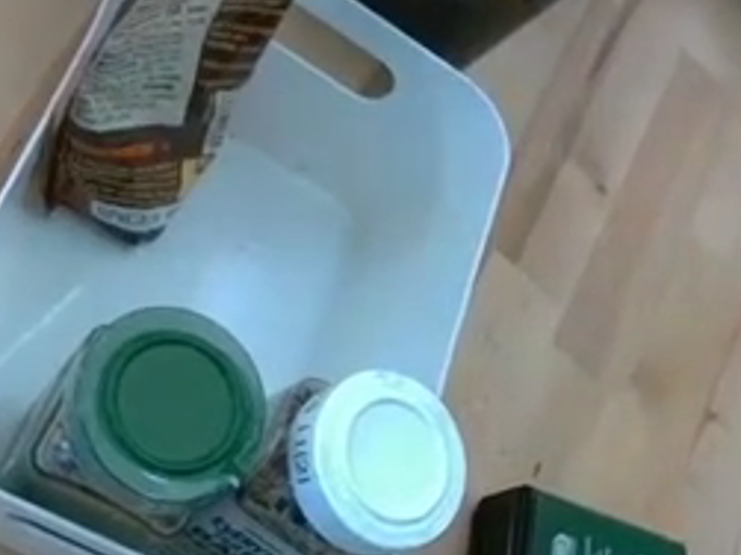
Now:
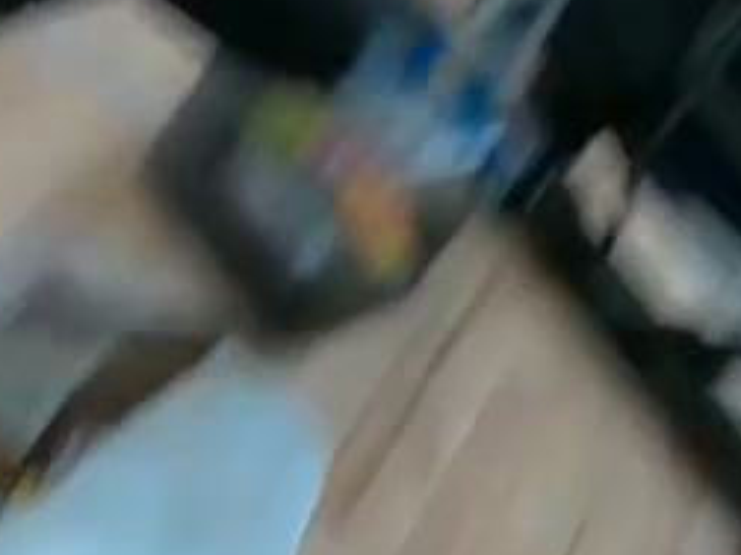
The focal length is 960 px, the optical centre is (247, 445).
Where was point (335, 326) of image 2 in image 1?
[487, 29]
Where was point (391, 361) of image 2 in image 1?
[549, 68]
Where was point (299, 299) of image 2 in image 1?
[445, 4]
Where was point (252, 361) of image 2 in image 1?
hidden
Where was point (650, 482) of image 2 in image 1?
out of view
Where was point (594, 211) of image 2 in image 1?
out of view
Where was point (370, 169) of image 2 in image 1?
out of view
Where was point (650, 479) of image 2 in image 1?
out of view
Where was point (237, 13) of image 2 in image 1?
out of view
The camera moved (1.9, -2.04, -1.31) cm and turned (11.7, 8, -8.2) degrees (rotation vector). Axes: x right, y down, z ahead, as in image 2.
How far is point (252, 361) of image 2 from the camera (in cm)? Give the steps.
Match in image 1: hidden, so can't triangulate
Estimated depth: about 45.6 cm
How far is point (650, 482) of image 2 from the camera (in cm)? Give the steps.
Match in image 1: out of view, so can't triangulate
Estimated depth: about 62.5 cm
